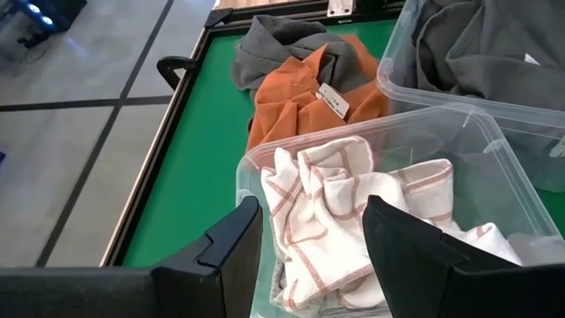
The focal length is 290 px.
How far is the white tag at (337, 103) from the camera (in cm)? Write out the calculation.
Real size ≈ 5.1 cm
Edges: (319, 88), (347, 112)
Apparent size = √((347 − 319)² + (112 − 88)²) = 37 px
Depth = focal length × real size / apparent size = 290 × 5.1 / 37 = 40.0 cm
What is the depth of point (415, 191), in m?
0.32
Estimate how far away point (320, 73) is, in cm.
40.2
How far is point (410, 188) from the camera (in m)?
0.32
